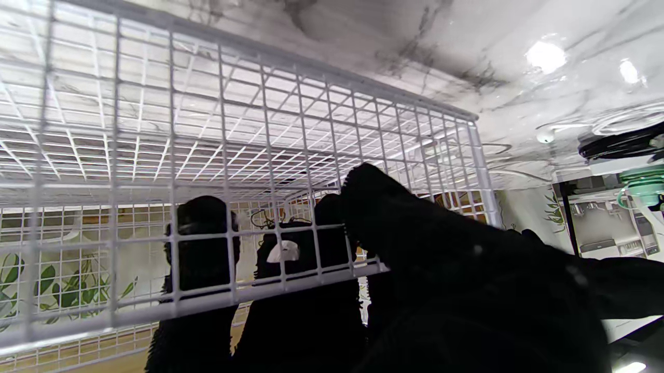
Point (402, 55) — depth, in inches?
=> 5.5 inches
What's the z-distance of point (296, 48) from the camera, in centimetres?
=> 12.5 centimetres
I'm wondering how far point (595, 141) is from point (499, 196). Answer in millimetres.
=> 1006 millimetres
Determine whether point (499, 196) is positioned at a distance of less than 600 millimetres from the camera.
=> Nope
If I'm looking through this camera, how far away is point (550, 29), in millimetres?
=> 132 millimetres
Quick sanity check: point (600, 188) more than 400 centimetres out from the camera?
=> Nope
